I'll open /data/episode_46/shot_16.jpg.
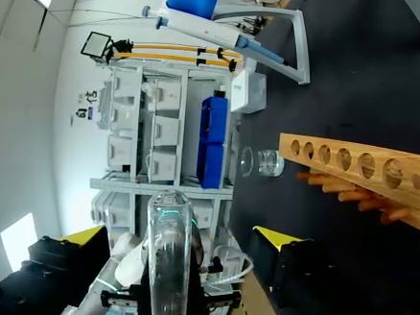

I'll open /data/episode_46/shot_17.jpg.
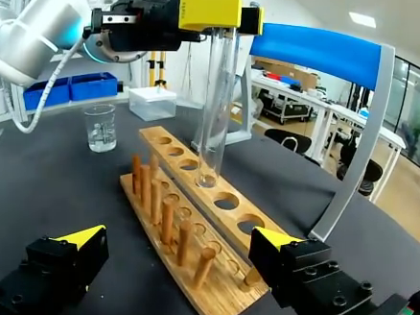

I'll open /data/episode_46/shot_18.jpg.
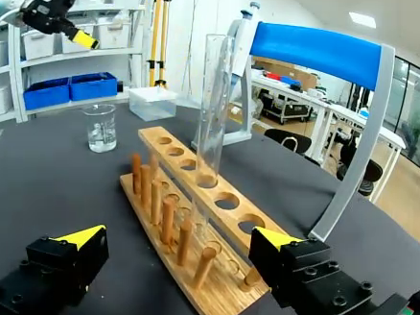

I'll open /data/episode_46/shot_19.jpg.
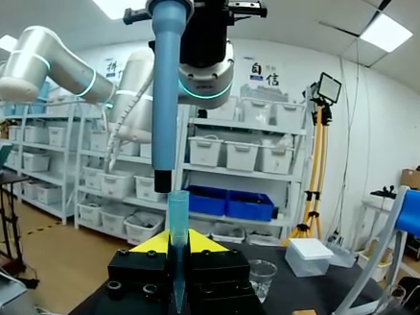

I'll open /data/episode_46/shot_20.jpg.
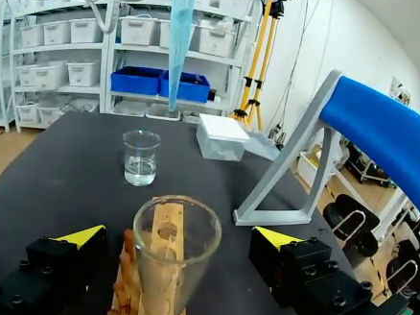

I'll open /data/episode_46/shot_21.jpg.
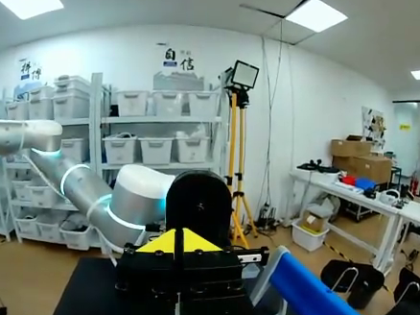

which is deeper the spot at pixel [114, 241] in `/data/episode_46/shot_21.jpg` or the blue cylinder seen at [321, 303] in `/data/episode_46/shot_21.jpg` Farther: the spot at pixel [114, 241] in `/data/episode_46/shot_21.jpg`
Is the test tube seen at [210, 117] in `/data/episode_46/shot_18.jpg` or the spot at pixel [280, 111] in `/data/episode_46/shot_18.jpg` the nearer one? The test tube seen at [210, 117] in `/data/episode_46/shot_18.jpg` is closer.
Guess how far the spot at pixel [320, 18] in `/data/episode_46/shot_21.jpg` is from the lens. Its depth is about 5.6 ft.
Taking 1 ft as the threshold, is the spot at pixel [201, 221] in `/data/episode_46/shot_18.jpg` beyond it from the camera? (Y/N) N
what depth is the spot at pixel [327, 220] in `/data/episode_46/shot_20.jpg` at I'd estimate 3.3 ft.
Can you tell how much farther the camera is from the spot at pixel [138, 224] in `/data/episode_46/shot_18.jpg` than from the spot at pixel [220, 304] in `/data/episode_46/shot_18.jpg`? Depth difference is 0.3 ft.
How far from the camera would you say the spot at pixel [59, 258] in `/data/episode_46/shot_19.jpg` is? Somewhere near 4.1 ft.
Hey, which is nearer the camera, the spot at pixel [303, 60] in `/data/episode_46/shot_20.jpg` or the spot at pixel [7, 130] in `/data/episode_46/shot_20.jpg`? The spot at pixel [7, 130] in `/data/episode_46/shot_20.jpg` is closer.
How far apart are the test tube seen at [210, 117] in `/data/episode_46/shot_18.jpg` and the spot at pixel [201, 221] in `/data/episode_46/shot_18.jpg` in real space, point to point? It's about 0.4 ft.
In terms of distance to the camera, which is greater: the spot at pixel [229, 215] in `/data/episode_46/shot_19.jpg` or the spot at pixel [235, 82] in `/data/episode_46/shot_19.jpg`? The more distant is the spot at pixel [235, 82] in `/data/episode_46/shot_19.jpg`.
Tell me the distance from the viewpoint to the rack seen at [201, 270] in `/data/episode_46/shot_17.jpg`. The depth is 0.5 ft.
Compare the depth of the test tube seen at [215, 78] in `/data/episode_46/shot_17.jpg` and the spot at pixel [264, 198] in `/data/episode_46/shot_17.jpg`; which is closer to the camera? The test tube seen at [215, 78] in `/data/episode_46/shot_17.jpg` is the nearer one.
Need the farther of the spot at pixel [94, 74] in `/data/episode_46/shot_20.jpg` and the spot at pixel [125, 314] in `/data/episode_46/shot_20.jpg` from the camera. The spot at pixel [94, 74] in `/data/episode_46/shot_20.jpg` sits farther back.
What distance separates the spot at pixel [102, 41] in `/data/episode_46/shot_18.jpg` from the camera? 4.2 ft, roughly.
